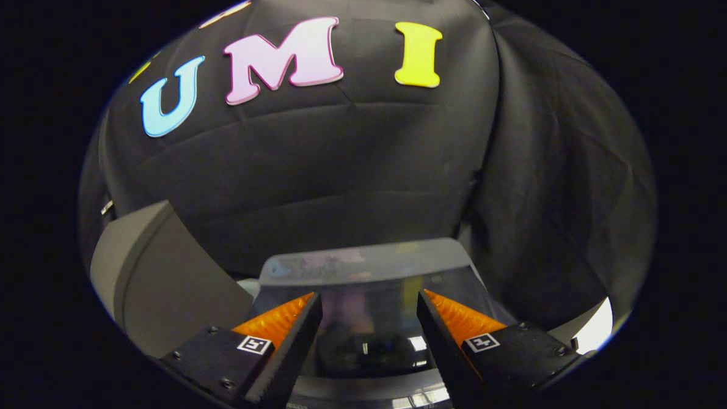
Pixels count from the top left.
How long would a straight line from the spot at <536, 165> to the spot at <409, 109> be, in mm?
497
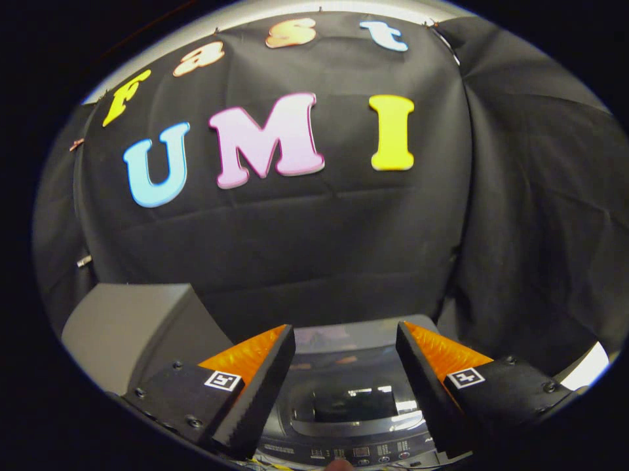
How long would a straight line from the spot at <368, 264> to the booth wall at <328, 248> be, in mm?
155
